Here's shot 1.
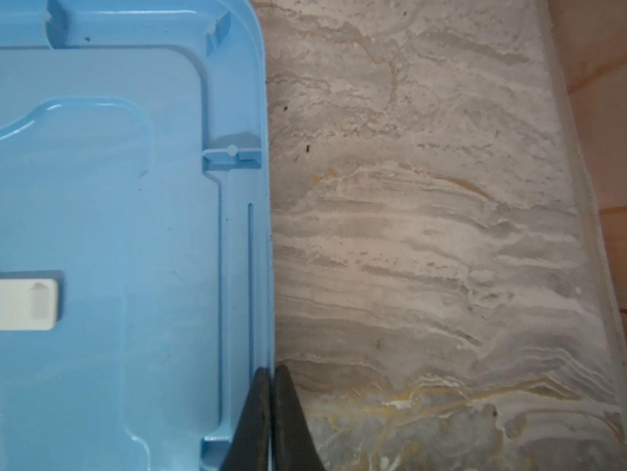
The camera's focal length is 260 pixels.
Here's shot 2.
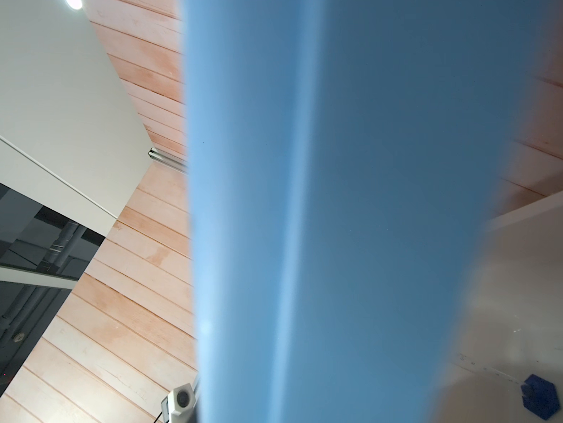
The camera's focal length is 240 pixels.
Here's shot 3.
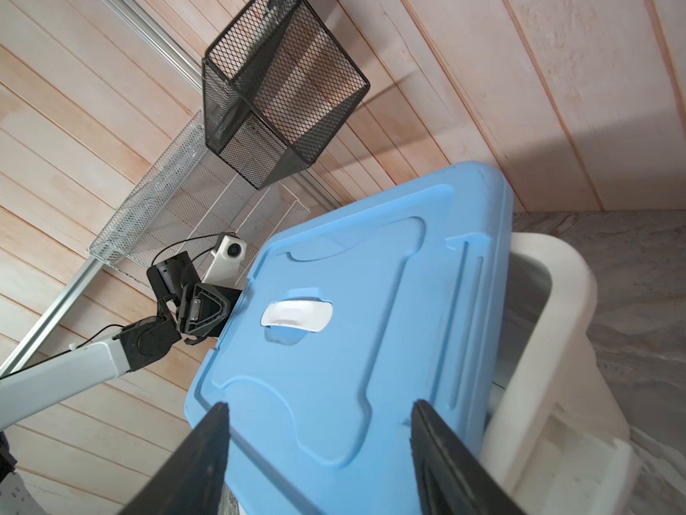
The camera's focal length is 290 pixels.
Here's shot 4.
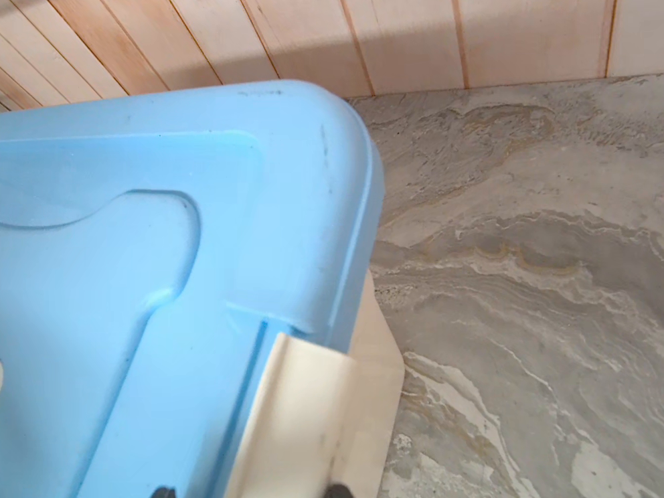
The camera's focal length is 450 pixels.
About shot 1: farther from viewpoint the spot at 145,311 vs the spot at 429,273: the spot at 429,273
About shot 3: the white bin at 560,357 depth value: 12.2 centimetres
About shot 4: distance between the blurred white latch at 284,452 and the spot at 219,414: 2.0 centimetres
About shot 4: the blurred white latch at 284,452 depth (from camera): 9.0 centimetres
